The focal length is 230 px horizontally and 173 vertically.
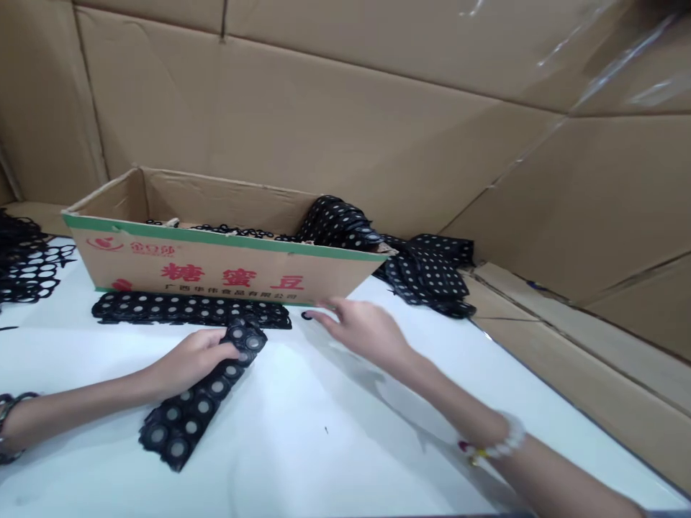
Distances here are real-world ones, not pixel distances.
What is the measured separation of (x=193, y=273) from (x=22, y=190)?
1.778ft

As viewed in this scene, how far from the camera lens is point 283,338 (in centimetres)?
31.9

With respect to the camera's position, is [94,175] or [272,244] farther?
[94,175]

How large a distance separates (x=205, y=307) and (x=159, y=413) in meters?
0.16

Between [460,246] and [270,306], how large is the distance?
1.819ft

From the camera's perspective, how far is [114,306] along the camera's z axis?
213 millimetres

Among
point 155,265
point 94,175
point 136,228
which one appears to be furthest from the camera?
point 94,175

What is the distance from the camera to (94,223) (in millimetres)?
158

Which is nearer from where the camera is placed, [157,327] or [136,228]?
[136,228]

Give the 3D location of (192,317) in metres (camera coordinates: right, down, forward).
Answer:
(-0.197, 0.110, 0.262)

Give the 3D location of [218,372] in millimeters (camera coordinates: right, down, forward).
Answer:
(-118, 152, 200)

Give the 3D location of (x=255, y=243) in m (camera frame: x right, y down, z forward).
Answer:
(-0.099, -0.025, 0.256)

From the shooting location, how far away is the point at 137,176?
1.034 feet

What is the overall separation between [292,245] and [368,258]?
0.11m

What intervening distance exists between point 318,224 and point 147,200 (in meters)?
0.38

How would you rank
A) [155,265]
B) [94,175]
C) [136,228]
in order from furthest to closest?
[94,175] > [155,265] > [136,228]

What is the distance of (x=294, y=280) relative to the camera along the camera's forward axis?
329 millimetres

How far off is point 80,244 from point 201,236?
148mm

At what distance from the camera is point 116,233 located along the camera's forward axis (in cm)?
17.6

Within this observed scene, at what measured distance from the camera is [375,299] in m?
0.54

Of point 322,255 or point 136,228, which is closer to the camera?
point 136,228

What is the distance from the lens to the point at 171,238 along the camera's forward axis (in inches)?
8.15

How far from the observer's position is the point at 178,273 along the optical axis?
0.25 metres
